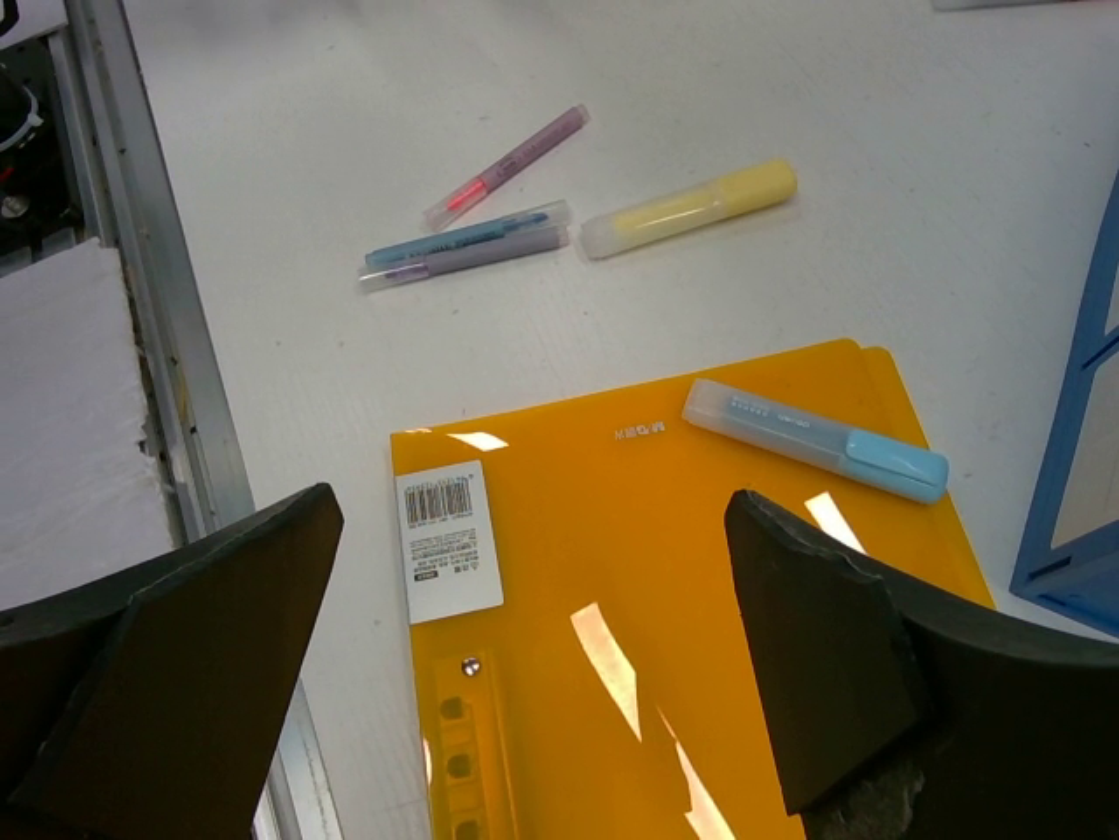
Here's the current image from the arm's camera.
Width across the blue pen at pixel (813, 438), please. Answer in millimetres. Number only.
22
Whats the length of the blue pen at pixel (813, 438)
Answer in millimetres. Number only.
116
What's the depth of the blue pen at pixel (813, 438) in this frame (millimetres)? Number only.
305
